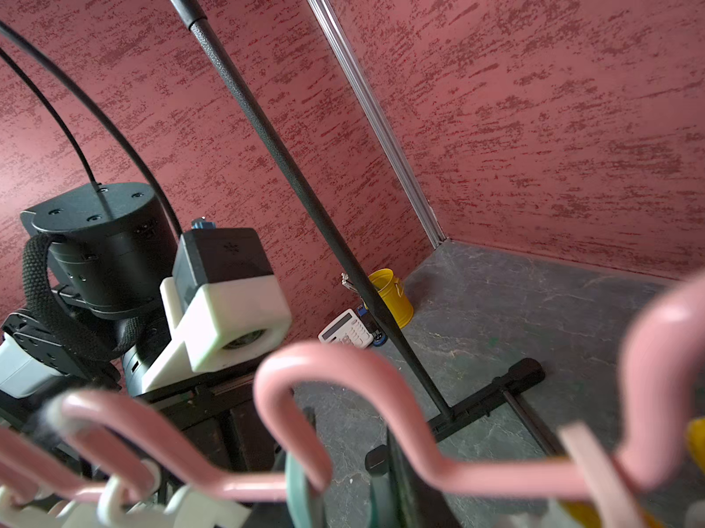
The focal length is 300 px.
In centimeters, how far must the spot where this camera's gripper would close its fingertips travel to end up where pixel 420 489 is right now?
3.4

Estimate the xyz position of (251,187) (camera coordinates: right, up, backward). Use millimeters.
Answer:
(-253, 180, -741)

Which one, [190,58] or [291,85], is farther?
[291,85]

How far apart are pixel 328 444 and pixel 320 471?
1.985 feet

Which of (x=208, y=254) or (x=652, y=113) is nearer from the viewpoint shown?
(x=208, y=254)

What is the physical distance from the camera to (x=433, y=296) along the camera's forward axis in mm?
754

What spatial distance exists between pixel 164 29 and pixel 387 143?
1.840ft

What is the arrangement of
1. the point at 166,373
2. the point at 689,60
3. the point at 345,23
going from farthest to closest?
1. the point at 345,23
2. the point at 689,60
3. the point at 166,373

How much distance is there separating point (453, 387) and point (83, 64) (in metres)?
0.916

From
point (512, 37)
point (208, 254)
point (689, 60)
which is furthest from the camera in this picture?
point (512, 37)

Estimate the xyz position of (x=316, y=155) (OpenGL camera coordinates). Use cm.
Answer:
(-9.8, 27.0, -78.9)

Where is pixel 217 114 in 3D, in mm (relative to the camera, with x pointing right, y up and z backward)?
(-315, 325, -683)

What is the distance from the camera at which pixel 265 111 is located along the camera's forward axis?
2.369 feet

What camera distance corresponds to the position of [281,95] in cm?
72.9

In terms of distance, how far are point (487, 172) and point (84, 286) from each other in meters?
0.683

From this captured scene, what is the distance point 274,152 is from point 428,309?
551 mm

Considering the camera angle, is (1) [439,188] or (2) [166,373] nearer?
(2) [166,373]

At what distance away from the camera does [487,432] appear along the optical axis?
447mm

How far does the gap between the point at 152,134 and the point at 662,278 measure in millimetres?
989

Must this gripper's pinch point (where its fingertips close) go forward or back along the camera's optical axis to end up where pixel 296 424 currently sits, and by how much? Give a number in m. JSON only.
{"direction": "back", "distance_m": 0.036}

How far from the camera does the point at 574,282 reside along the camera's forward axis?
55.6 centimetres

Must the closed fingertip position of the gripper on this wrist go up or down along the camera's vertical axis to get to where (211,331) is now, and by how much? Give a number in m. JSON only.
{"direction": "up", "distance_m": 0.028}

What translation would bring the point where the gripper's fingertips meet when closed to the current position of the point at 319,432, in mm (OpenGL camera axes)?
(-70, -283, -536)

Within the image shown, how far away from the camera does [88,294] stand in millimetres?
170

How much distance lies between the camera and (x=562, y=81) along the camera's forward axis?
419 millimetres

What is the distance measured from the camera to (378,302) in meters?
0.377

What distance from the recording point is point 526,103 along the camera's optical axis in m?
0.481
